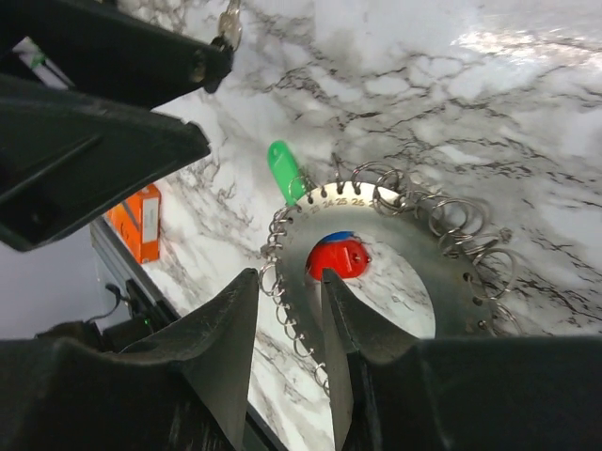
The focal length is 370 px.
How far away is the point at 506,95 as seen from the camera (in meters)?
0.139

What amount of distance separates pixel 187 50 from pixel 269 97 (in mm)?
76

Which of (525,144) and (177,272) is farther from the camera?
(177,272)

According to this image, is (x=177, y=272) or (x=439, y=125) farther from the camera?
(x=177, y=272)

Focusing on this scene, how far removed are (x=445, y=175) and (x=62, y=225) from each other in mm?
160

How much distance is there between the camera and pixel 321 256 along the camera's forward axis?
22.6cm

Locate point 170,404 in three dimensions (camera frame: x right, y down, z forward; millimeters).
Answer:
(-19, 26, 53)

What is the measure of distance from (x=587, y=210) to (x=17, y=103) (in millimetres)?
191

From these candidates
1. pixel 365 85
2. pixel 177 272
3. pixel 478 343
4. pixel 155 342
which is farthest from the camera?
pixel 177 272

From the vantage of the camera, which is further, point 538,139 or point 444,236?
point 444,236

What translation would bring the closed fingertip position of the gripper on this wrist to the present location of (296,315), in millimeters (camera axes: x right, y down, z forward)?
(1, 40, 103)

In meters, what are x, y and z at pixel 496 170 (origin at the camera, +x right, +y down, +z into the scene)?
(0.078, -0.023, 0.148)

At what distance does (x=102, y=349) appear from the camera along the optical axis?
46.6cm

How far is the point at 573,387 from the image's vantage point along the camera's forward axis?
3.1cm

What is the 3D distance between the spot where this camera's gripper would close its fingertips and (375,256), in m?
0.073

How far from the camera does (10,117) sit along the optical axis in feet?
0.383

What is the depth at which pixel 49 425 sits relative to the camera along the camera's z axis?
0.033 meters

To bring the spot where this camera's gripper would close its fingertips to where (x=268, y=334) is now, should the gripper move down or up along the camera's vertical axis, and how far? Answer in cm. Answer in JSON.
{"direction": "down", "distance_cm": 7.1}

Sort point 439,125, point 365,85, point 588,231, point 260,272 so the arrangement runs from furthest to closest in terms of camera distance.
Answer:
point 260,272, point 365,85, point 439,125, point 588,231

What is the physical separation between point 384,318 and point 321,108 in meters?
0.147

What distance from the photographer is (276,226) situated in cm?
24.1

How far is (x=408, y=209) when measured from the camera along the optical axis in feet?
0.576

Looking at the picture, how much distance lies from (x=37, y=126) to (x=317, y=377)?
23.2 centimetres

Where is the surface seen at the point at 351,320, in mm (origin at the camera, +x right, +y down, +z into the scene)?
(12, 23, 89)

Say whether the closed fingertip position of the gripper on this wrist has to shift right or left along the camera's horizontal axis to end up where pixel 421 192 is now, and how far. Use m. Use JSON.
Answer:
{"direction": "right", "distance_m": 0.062}

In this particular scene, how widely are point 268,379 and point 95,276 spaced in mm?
583

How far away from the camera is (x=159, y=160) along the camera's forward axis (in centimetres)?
13.4
